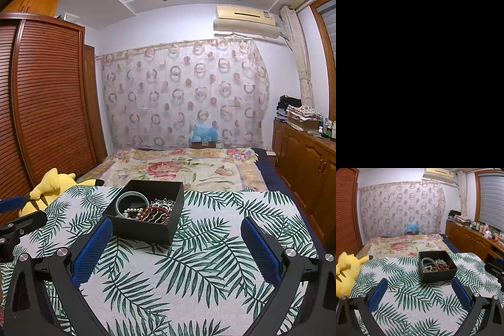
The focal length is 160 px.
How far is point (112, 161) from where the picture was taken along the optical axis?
53.46 inches

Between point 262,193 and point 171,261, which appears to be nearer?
point 171,261

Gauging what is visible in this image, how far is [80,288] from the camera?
17.6 cm

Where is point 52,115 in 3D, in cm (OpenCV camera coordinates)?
(-84.8, -39.4, 89.7)

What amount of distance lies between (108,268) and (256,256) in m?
0.24

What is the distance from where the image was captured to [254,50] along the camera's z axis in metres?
1.42

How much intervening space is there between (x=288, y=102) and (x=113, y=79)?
2.38 metres

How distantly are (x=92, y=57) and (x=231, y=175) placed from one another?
2.50 metres

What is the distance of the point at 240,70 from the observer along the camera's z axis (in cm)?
160.2

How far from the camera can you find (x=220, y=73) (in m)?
1.70

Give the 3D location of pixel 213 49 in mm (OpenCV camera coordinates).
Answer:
(554, -1537, 1572)

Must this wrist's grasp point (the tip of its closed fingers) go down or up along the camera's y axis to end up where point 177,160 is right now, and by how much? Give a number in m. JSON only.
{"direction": "up", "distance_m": 0.104}

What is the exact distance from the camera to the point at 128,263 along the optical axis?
228 millimetres

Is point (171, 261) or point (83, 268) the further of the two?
point (171, 261)

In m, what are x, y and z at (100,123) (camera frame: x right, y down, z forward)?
(-1.061, -0.702, 2.261)

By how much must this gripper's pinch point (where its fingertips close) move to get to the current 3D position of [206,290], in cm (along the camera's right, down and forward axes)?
(4.4, 13.1, 4.3)

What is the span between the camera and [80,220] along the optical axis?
1.102 ft

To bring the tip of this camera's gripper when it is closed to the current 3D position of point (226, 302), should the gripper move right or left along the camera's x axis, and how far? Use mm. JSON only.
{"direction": "right", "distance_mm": 67}

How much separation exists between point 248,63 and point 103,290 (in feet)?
7.65

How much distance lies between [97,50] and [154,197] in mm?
2676

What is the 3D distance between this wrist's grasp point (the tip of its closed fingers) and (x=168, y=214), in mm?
185

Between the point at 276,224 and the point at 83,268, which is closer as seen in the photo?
the point at 83,268

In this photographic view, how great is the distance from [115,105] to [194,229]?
229.9 centimetres

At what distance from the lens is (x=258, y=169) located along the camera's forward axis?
1.04 m

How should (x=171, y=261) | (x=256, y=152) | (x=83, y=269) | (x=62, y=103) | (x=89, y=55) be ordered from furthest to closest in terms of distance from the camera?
(x=89, y=55), (x=256, y=152), (x=62, y=103), (x=171, y=261), (x=83, y=269)

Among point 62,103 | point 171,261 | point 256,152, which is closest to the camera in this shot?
point 171,261

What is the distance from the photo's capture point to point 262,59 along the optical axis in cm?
144.1
